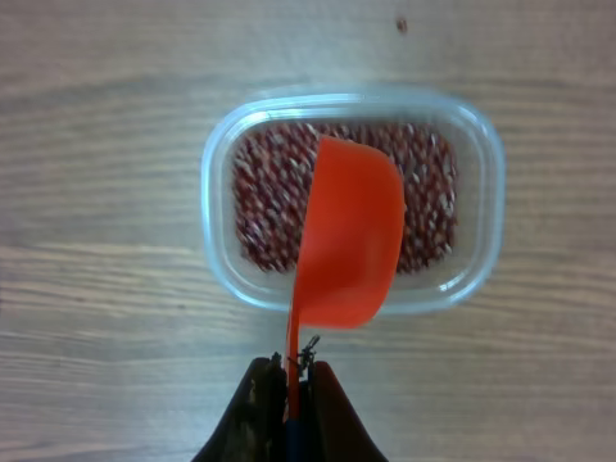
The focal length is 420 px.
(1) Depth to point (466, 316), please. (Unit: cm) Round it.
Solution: Around 30 cm.
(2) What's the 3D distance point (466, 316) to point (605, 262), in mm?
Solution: Around 103 mm.
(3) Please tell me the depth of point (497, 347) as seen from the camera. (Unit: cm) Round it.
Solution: Around 31 cm.
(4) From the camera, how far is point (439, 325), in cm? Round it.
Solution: Around 30 cm.
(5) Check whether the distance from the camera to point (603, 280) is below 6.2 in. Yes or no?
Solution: No.
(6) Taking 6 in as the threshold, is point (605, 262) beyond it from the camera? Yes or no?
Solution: Yes.
